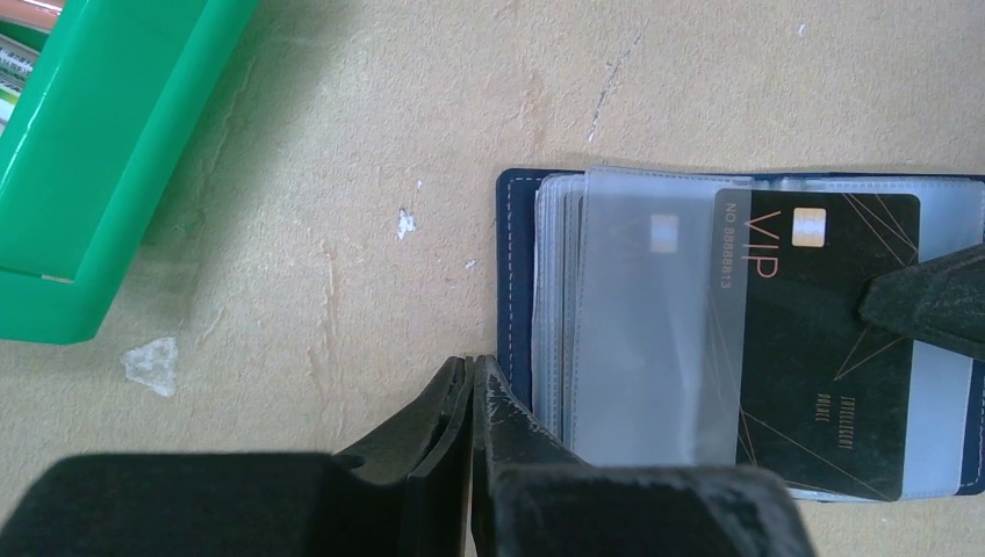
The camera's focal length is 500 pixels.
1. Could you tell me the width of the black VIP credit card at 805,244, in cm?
5.6 centimeters or so.
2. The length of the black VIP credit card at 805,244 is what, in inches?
Maybe 3.4 inches.
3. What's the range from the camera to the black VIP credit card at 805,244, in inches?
The depth is 5.6 inches.
